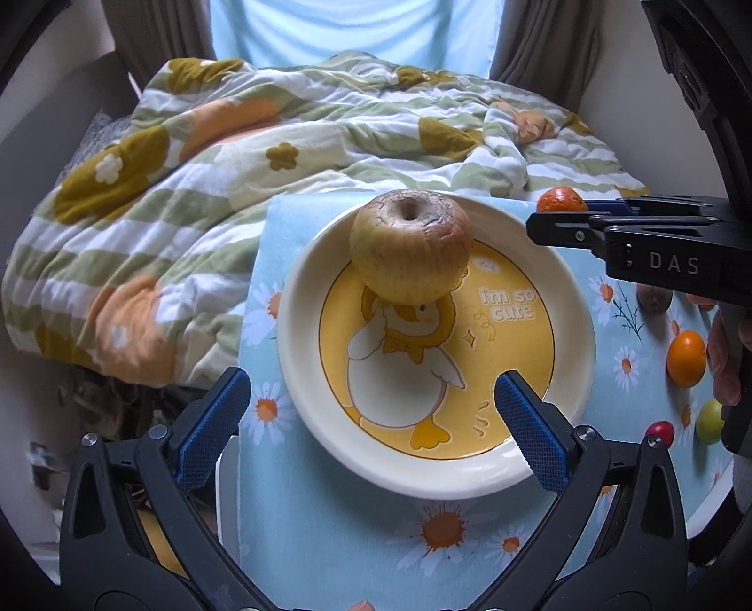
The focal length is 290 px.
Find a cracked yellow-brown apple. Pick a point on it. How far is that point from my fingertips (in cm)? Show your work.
Where the fingertips would meet: pixel (373, 362), depth ≈ 13.1 cm
Cracked yellow-brown apple: pixel (411, 238), depth ≈ 14.1 cm
Ahead = object depth − fingertip depth = 14.1 − 13.1 = 1.0 cm
Right of the fingertips ≈ 1.9 cm
Down from the fingertips ≈ -5.9 cm
Straight-line distance = √(ahead² + right² + down²) = √(1.0² + 1.9² + (-5.9)²) = 6.3 cm
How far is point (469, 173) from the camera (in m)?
0.44
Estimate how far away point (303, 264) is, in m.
0.17
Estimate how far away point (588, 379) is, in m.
0.14
